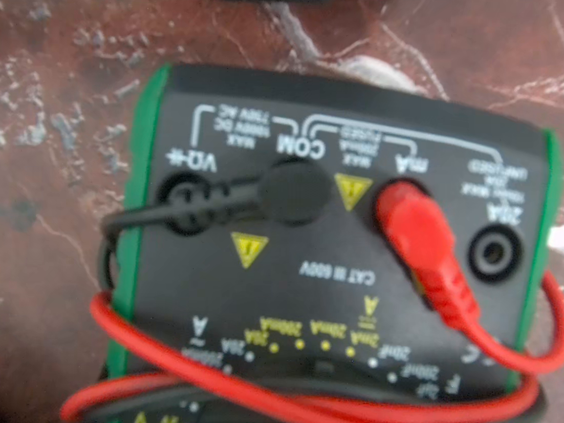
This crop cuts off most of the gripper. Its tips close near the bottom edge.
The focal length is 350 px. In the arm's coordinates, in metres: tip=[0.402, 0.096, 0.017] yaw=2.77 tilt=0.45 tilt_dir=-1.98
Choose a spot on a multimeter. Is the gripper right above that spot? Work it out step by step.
Multimeter: at (272, 298)
Going straight down, the gripper lands at: (281, 419)
Offset right in the picture ≈ -0.003 m
Offset up in the picture ≈ 0.038 m
Picture right, in the arm's axes = (cos(yaw), sin(yaw)) = (cos(2.77), sin(2.77)) = (-0.932, 0.363)
Picture up, in the arm's axes = (-sin(yaw), cos(yaw)) = (-0.363, -0.932)
Move = offset right × picture right + offset up × picture up = -0.003 × (-0.932, 0.363) + 0.038 × (-0.363, -0.932) = (-0.011, -0.037) m
Goal = tip + move = (0.402, 0.096) + (-0.011, -0.037) = (0.391, 0.059) m
Length of the move = √((-0.011)² + (-0.037)²) = 0.039 m
Lined up (within 0.02 m)? 0.039 ≥ 0.02, so no
